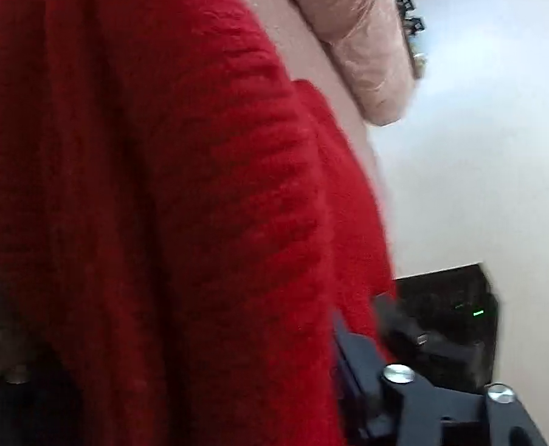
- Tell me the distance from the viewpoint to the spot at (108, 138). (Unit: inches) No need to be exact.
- Approx. 3 inches.
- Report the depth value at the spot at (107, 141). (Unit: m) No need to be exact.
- Approx. 0.07 meters.
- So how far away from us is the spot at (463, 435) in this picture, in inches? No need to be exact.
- Approx. 3 inches.
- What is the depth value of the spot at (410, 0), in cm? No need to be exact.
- Approx. 208 centimeters.
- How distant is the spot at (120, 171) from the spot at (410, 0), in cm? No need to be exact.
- Approx. 266 centimeters.
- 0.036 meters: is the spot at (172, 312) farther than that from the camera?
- Yes.
